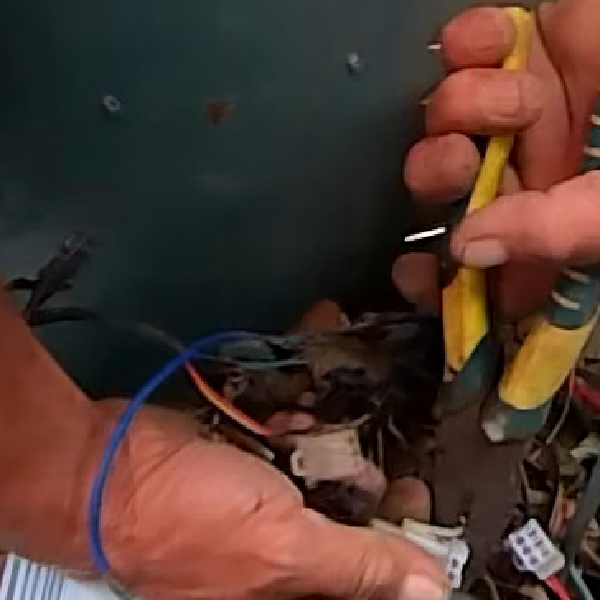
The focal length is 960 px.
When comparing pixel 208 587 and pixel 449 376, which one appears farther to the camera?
pixel 449 376

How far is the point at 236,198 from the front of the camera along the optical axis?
1.233 ft

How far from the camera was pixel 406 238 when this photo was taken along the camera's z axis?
0.437 metres

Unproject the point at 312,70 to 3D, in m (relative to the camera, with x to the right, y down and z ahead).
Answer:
(0.005, -0.085, 0.349)

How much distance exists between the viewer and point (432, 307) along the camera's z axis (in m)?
0.325

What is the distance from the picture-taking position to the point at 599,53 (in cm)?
29.2

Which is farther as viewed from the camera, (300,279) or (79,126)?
(300,279)

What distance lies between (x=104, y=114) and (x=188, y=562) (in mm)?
149

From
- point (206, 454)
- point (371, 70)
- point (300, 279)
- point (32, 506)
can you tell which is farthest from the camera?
point (300, 279)

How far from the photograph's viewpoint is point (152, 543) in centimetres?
28.3

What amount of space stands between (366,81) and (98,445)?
166mm

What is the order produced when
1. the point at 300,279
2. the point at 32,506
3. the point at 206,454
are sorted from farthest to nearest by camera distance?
the point at 300,279 > the point at 206,454 > the point at 32,506

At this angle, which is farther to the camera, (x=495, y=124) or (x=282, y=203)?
(x=282, y=203)

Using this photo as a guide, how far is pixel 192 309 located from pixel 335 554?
141 mm

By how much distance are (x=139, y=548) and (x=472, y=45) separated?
0.180 metres

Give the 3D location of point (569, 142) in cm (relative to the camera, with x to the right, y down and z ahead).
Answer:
(9.0, -5.3, 31.3)

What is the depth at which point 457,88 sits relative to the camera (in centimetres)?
29.5

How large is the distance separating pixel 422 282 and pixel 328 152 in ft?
0.265

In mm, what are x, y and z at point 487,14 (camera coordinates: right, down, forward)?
(57, -87, 283)

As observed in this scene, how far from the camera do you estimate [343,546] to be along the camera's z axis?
1.002 feet

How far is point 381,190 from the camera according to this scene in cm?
40.2

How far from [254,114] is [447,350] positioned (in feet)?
0.371

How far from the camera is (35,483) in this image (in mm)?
266
